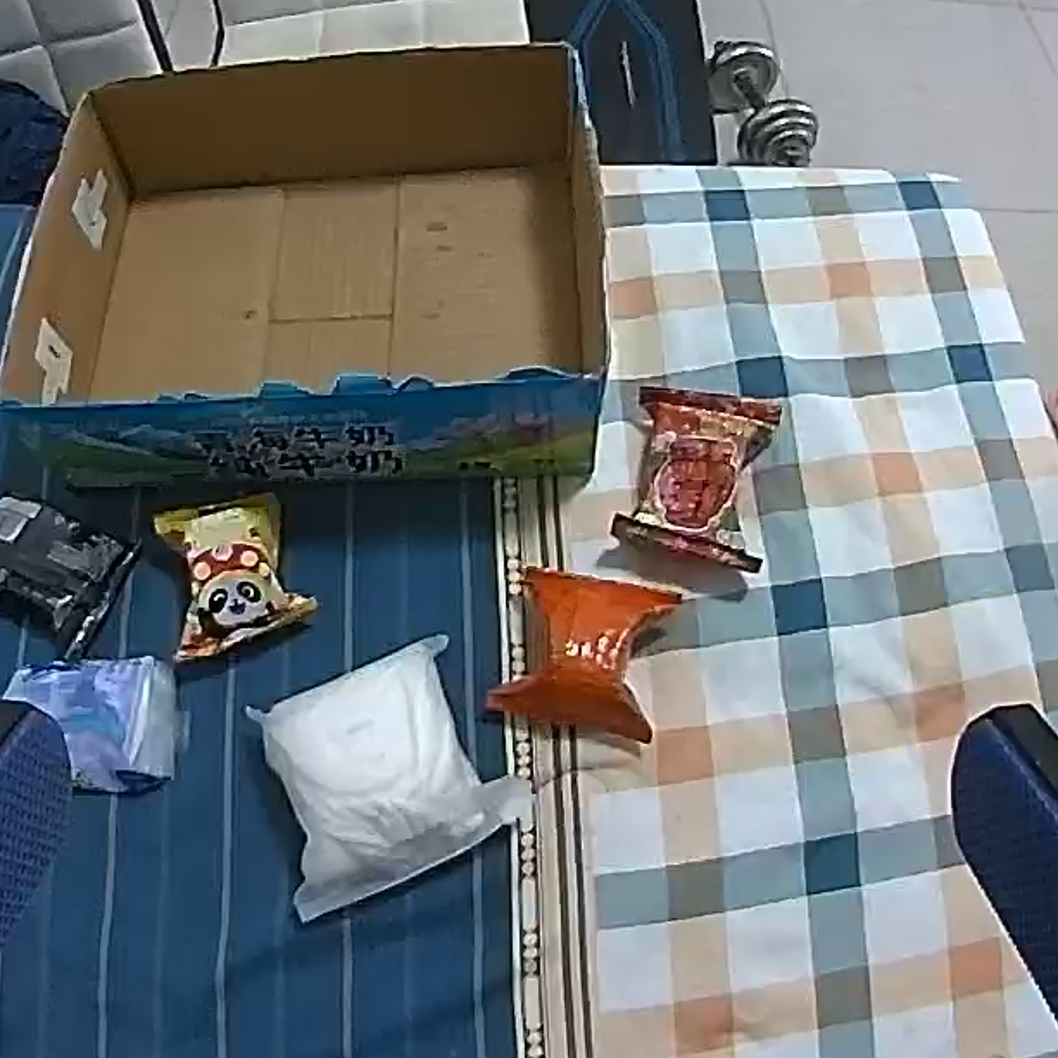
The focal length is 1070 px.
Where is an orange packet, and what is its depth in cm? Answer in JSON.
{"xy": [585, 642], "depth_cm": 55.2}
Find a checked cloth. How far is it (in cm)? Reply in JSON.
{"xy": [829, 615], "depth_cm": 59.4}
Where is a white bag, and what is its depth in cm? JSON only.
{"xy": [380, 768], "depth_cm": 50.4}
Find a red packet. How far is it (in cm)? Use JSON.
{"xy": [692, 478], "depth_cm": 61.8}
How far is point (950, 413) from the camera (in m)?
0.668
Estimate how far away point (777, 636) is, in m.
0.589
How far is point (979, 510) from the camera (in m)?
0.629
